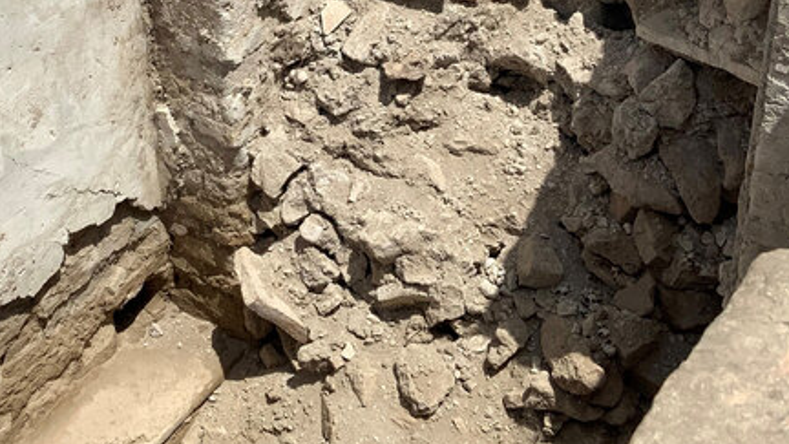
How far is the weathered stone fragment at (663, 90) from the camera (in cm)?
409.8
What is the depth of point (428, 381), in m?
4.293
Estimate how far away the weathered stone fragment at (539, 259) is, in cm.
423.8
